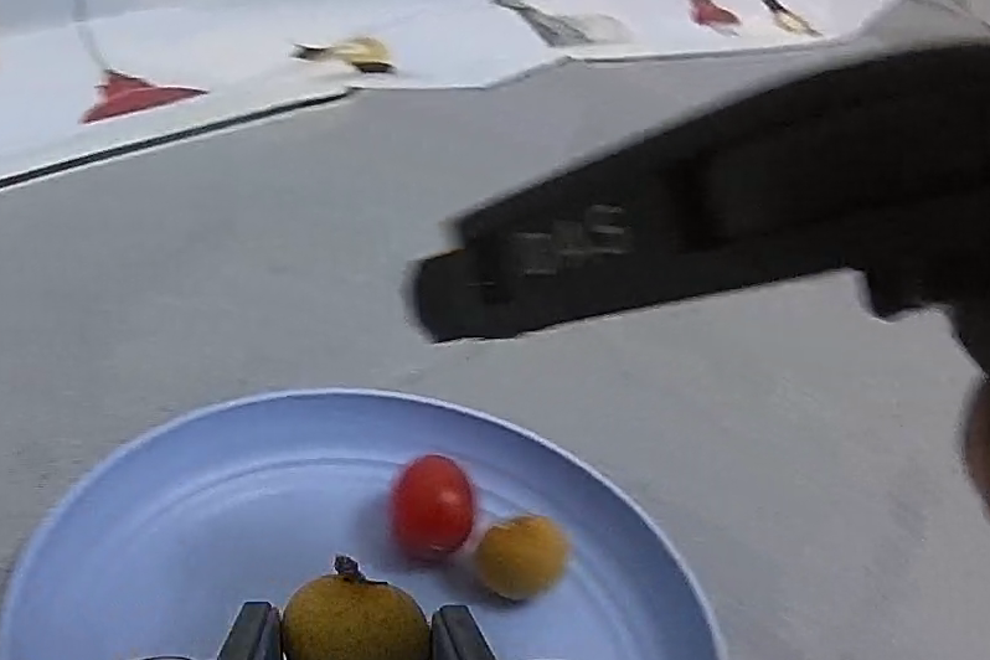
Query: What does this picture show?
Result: It shows a gripper's view of small round fruits at a blue plate on a grey surface, with a black device reaching in from the right.
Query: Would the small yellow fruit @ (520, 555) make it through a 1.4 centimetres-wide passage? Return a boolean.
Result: False
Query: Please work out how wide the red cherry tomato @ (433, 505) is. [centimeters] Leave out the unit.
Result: 2.8
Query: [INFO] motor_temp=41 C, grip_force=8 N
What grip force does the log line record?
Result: 8 N
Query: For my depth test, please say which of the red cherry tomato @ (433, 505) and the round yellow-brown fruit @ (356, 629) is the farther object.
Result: red cherry tomato
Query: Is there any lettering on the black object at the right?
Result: Yes, there is.
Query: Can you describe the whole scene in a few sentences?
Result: A light blue plate sits on a grey surface, holding a small red tomato-like item and a round yellow-brown one, with another yellow-brown fruit between the gripper's jaws at the bottom edge. A blurry black device reaches in from the right. Along the top is a white area with red, yellow and dark shapes on it.
